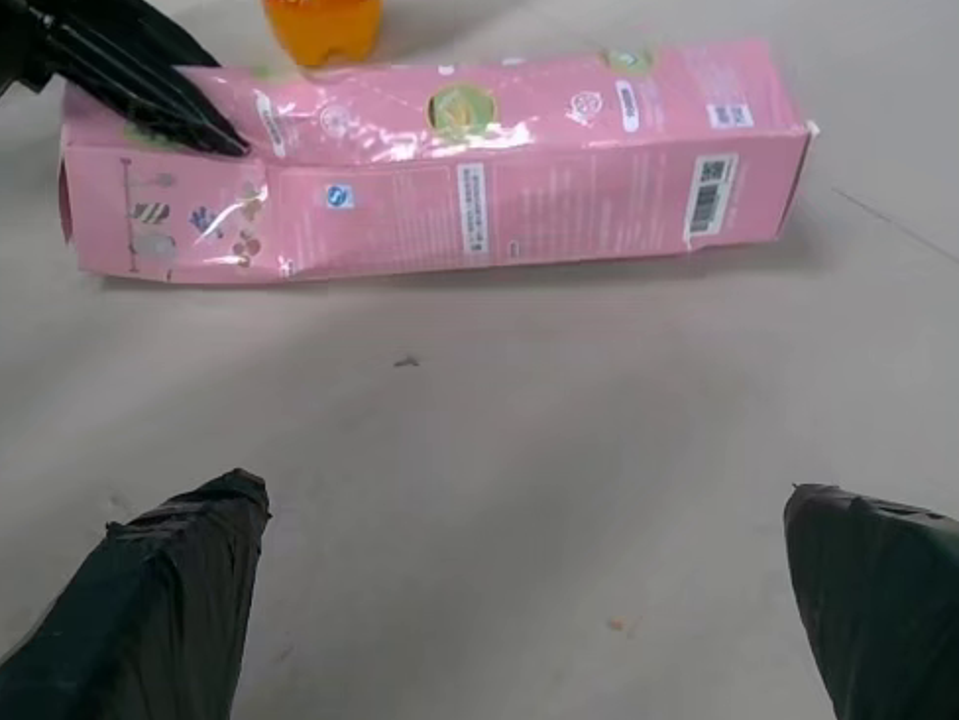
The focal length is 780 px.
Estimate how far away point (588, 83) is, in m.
0.27
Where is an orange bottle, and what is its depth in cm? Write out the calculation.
Position in the image: (325, 10)
Edge pixels: (270, 18), (380, 18)
Apparent size = 380 − 270 = 110 px
Actual size ≈ 5.4 cm
Distance = focal length × actual size ÷ apparent size = 780 × 5.4 ÷ 110 = 38.3 cm
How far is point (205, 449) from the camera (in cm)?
25.4
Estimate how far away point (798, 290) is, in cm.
29.3
